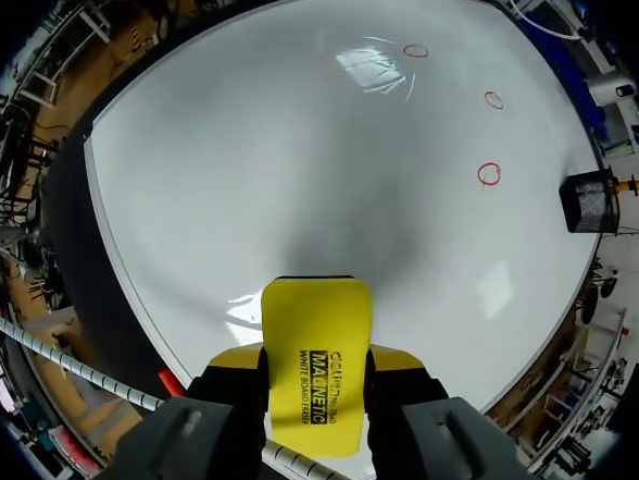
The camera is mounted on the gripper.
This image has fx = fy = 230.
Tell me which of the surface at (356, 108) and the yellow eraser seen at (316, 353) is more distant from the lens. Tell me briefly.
The surface at (356, 108) is the more distant one.

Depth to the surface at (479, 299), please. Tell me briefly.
Depth: 17.2 centimeters.

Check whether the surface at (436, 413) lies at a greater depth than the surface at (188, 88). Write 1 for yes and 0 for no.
0

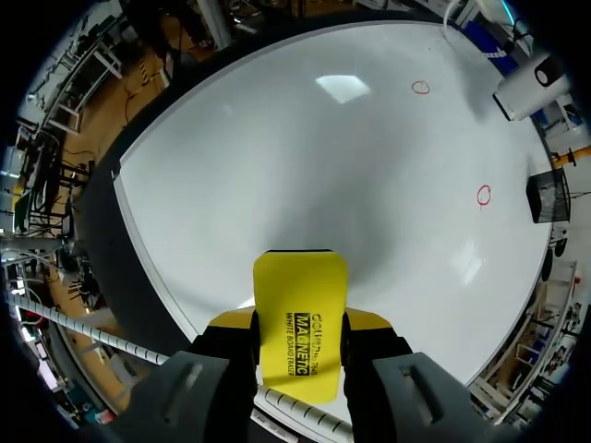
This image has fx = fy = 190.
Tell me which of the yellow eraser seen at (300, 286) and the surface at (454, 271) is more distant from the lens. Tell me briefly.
The surface at (454, 271) is the more distant one.

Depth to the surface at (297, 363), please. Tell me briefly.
Depth: 8.6 centimeters.

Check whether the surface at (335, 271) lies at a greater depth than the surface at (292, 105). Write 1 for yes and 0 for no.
0

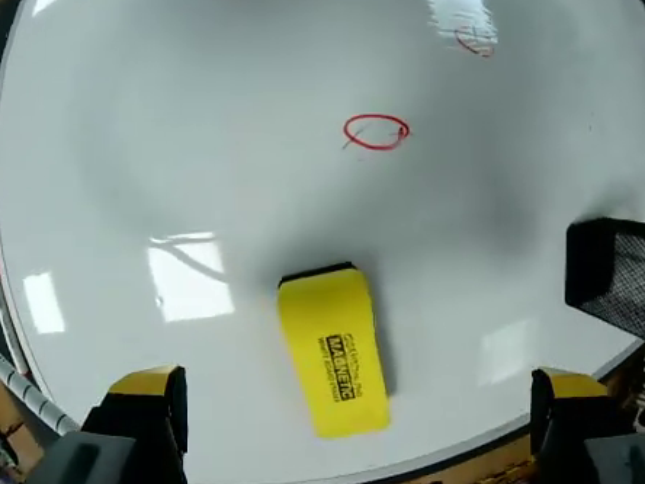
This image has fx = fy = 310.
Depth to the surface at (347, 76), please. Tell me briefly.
Depth: 16.8 centimeters.

